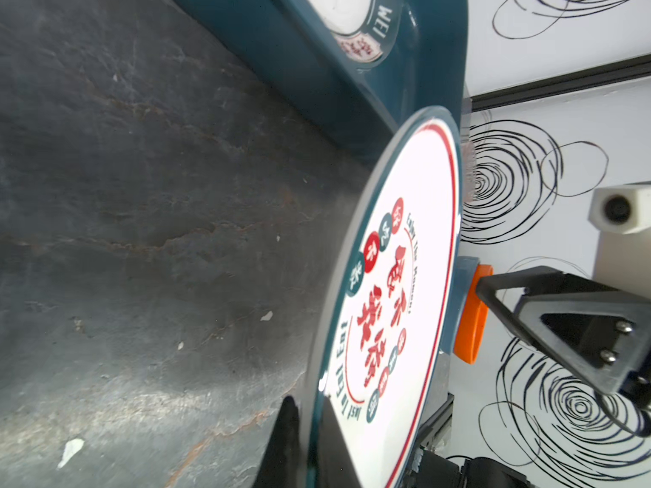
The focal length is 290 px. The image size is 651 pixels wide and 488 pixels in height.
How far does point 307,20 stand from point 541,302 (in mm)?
223

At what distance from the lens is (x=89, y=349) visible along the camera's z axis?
0.387 feet

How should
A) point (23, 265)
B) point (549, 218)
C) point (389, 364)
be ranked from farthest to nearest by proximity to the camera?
point (549, 218) → point (389, 364) → point (23, 265)

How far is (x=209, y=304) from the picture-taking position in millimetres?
165

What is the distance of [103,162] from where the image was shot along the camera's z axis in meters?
0.119

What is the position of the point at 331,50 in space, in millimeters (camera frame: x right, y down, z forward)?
(2, -83, 132)

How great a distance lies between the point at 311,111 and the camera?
0.675ft

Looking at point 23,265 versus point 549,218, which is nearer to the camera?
point 23,265

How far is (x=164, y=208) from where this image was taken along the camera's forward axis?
0.466ft

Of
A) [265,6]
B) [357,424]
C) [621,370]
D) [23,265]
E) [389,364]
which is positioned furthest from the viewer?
[621,370]

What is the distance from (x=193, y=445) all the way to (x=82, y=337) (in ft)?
0.293

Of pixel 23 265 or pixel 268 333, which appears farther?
pixel 268 333

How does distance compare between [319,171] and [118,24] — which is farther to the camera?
[319,171]

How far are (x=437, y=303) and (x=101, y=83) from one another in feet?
0.799

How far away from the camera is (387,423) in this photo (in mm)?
184

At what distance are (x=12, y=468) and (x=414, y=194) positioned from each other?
0.206 m

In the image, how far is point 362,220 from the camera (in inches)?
3.40

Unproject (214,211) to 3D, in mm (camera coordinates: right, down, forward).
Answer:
(-67, -18, 166)

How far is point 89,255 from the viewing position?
11.7cm

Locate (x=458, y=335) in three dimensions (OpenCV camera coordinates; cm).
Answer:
(14.5, 9.4, 32.4)

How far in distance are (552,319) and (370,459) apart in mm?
177

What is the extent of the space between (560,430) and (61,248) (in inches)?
34.24

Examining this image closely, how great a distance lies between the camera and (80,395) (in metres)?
0.116
